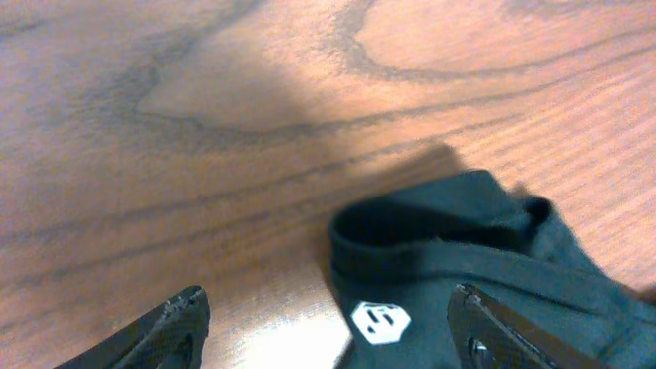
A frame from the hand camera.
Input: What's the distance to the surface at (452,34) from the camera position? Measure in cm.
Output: 15.8
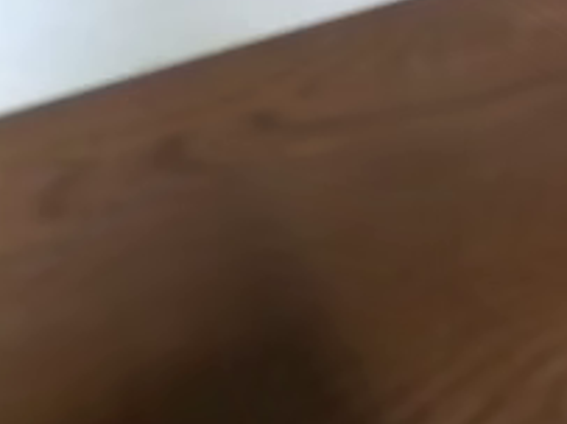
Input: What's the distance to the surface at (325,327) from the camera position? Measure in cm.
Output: 60.2
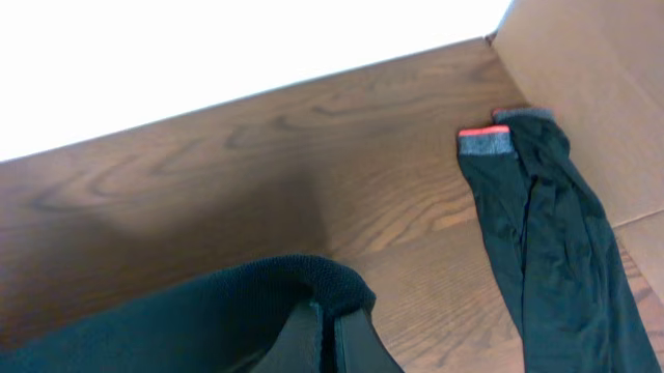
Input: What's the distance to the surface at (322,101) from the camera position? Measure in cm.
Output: 63.2
